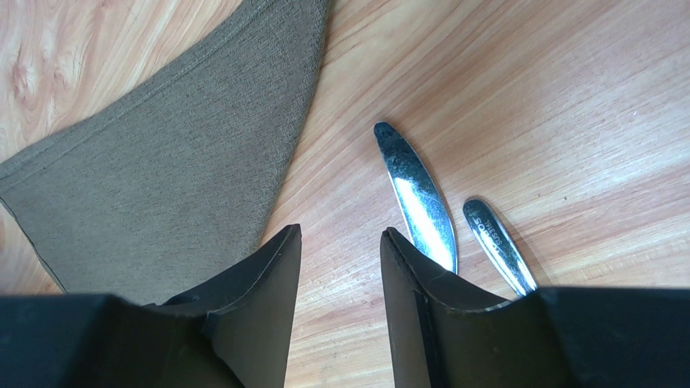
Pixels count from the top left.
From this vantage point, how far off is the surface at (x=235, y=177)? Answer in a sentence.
From the lens, the surface at (x=235, y=177) is about 22.3 centimetres away.
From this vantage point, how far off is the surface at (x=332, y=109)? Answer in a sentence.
From the lens, the surface at (x=332, y=109) is about 17.6 centimetres away.
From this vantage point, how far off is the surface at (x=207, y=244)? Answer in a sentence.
From the lens, the surface at (x=207, y=244) is about 26.3 centimetres away.
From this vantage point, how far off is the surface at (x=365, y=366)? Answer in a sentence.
From the lens, the surface at (x=365, y=366) is about 24.3 centimetres away.
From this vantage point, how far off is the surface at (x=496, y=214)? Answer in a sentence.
From the lens, the surface at (x=496, y=214) is about 16.0 centimetres away.
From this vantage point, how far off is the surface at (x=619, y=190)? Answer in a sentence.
From the lens, the surface at (x=619, y=190) is about 13.6 centimetres away.
